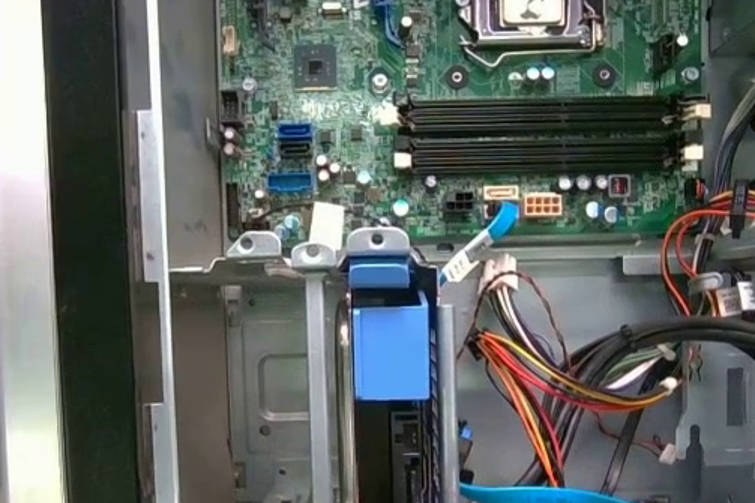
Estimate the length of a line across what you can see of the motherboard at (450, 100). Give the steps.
Physical size ≈ 23.8 cm
Opposite edges: (221, 100), (700, 100)
Apparent size = 700 − 221 = 479 px
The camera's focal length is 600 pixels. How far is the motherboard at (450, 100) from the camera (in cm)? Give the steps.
Distance = focal length × physical size ÷ apparent size = 600 × 23.8 ÷ 479 = 29.8 cm
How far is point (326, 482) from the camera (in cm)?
17.4
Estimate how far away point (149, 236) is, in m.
0.16
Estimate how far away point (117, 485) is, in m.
0.15
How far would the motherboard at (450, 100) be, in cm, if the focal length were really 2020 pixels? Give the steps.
Distance = focal length × physical size ÷ apparent size = 2020 × 23.8 ÷ 479 = 100.4 cm
